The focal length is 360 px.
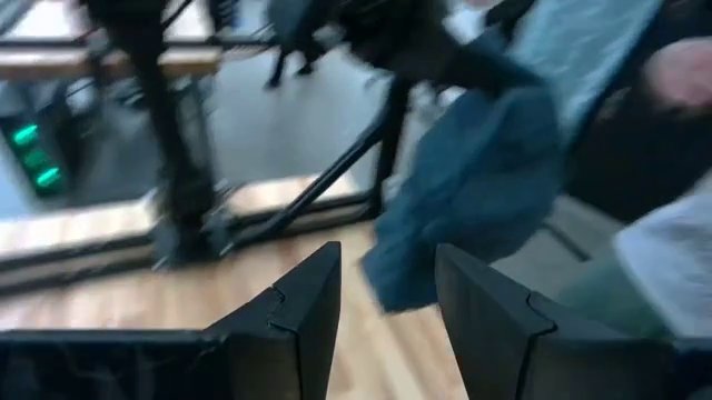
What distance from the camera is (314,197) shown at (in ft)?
2.433

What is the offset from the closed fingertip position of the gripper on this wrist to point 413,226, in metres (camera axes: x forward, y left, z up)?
(0.112, -0.024, 0.005)

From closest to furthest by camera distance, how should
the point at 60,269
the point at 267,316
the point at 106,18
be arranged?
the point at 267,316, the point at 106,18, the point at 60,269

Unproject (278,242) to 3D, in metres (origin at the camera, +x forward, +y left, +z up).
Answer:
(0.707, 0.156, -0.078)

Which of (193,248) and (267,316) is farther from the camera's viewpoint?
(193,248)

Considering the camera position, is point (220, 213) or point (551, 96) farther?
point (220, 213)

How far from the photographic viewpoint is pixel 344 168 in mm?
734

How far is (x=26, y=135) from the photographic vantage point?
1845mm

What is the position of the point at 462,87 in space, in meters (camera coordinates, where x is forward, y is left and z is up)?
(0.222, -0.064, 0.072)

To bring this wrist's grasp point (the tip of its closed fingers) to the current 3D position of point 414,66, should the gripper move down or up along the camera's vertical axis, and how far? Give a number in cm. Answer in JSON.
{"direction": "up", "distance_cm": 10.4}

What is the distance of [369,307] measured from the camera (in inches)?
24.33

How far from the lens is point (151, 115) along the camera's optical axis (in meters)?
0.487

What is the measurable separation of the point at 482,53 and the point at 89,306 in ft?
2.124

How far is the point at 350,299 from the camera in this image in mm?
626

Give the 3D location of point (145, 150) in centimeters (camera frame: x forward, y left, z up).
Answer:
(221.0, 131.8, 32.4)

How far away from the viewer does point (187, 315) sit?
1.847 feet

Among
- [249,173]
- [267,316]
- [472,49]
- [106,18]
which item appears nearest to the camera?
[267,316]

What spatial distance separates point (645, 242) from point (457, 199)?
73.2 cm

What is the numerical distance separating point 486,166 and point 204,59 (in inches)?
58.24

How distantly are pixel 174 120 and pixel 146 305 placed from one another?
0.971ft

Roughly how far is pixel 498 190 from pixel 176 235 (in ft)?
1.880

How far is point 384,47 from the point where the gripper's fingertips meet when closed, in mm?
152

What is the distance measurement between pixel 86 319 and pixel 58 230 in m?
0.228

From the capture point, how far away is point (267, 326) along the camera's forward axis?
0.060m

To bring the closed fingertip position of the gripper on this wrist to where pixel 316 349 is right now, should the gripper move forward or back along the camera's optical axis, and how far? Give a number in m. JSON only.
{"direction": "back", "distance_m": 0.036}

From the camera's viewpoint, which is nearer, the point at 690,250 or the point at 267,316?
the point at 267,316

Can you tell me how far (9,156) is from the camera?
1831 millimetres
